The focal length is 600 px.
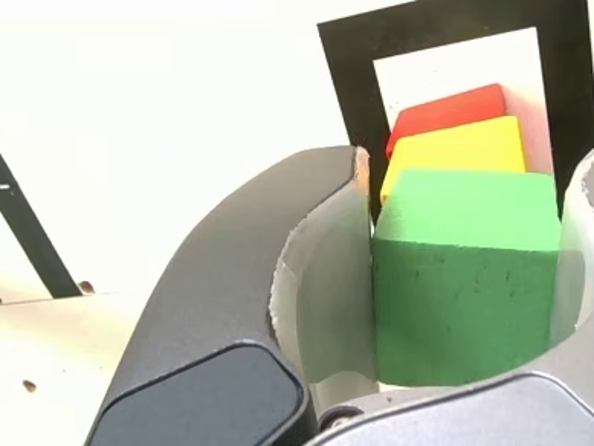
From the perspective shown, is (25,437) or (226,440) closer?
(226,440)

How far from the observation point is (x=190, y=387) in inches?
2.86

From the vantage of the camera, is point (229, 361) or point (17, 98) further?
point (17, 98)

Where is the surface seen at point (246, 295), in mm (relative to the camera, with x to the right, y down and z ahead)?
(-7, 10, 83)

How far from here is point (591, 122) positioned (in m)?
0.21

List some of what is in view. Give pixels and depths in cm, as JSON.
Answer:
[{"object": "green cube", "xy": [463, 277], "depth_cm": 10.8}]

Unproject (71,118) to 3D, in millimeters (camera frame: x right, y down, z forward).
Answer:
(-101, -47, 280)

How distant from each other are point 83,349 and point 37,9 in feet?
0.63

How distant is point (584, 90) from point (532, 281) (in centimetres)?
13.8

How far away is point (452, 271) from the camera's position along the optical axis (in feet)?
0.35

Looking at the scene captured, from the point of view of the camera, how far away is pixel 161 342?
0.08 m

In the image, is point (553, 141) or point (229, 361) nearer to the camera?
point (229, 361)

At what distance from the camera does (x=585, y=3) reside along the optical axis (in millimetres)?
196

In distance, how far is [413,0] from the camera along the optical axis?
0.21 meters

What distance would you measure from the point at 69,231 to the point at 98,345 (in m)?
0.08

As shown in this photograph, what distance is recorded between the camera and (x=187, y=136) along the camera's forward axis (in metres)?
0.27

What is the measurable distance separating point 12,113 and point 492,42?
21.6 centimetres

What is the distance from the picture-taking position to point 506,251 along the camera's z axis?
104mm
